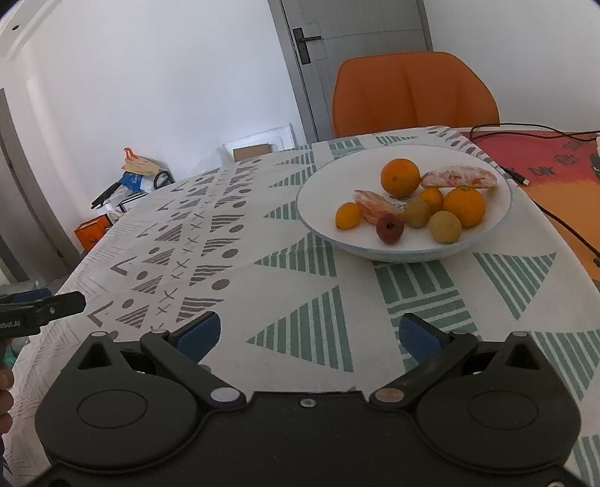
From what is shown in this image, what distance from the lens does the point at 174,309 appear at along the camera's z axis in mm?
240

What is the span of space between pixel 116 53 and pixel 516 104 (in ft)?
7.542

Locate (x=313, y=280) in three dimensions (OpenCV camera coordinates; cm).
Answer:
(0.4, 2.6, 22.8)

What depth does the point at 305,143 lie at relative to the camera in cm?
167.6

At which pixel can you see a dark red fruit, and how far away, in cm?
(390, 229), 22.2 cm

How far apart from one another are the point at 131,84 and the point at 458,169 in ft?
6.773

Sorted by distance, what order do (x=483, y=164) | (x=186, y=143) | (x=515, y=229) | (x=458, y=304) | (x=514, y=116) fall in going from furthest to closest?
(x=186, y=143) → (x=514, y=116) → (x=483, y=164) → (x=515, y=229) → (x=458, y=304)

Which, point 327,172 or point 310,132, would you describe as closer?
point 327,172

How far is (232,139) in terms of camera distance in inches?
65.73

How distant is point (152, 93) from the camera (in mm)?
1441

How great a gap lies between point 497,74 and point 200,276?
4.063 ft

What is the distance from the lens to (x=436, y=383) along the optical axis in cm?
6.1

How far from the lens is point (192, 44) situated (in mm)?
1265

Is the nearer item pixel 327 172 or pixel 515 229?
pixel 515 229

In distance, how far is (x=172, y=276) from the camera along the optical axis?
0.931 feet

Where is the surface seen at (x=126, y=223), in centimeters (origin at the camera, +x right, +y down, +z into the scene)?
(-36.0, -5.0, 46.9)

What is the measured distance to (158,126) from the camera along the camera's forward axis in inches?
62.72

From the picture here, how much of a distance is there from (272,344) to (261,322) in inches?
0.93
